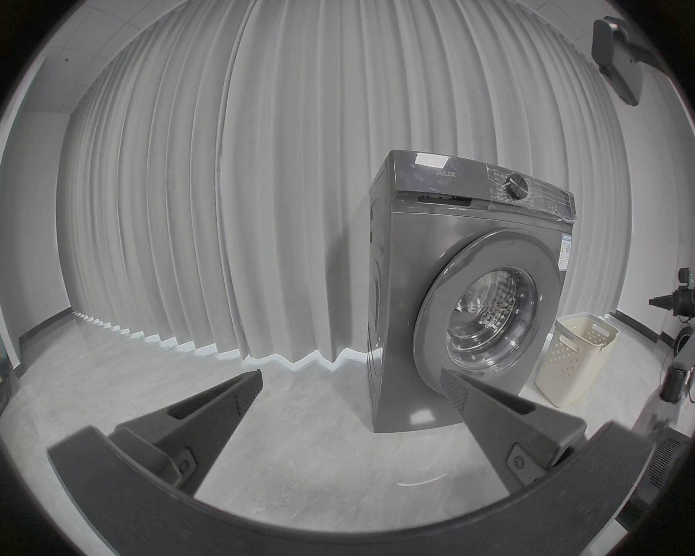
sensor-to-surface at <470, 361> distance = 18.5 inches
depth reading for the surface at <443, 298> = 14.4 inches
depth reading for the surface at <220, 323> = 34.3 inches
